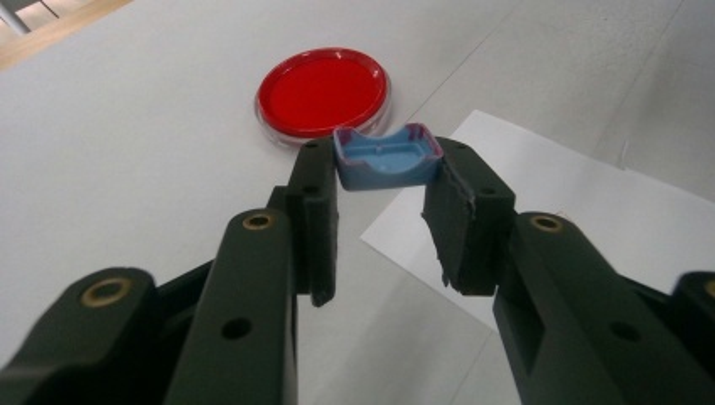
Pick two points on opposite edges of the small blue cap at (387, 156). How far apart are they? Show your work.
Physical size ≈ 2.4 cm
Edges: (337, 160), (443, 153)
Size in the image = sqrt((443 - 337)^2 + (160 - 153)^2) = 106 px
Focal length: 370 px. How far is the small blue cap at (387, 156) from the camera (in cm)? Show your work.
Distance = focal length * physical size / size in the image = 370 * 2.4 / 106 = 8.4 cm
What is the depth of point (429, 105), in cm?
21.6
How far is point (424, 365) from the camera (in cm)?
13.7
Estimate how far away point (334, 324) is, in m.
0.149
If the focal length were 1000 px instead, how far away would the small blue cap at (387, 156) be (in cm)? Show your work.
Distance = focal length * physical size / size in the image = 1000 * 2.4 / 106 = 22.6 cm
